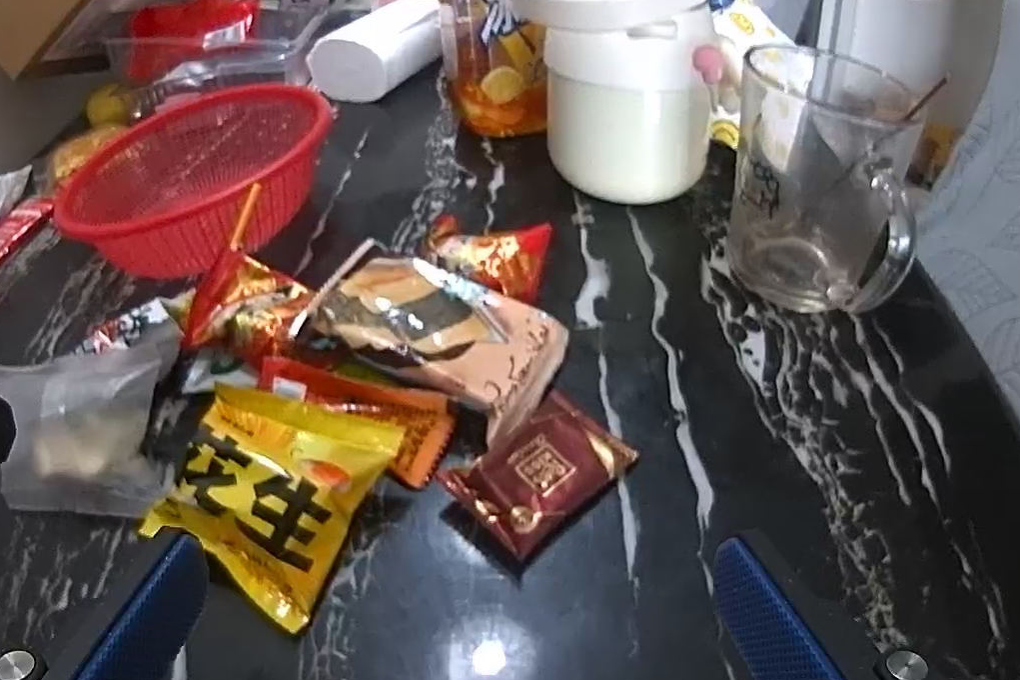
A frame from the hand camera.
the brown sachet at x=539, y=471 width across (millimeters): 36
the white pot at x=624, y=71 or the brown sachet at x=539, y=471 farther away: white pot
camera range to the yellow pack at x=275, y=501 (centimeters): 18.6
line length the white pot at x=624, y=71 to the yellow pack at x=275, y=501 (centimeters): 24.5
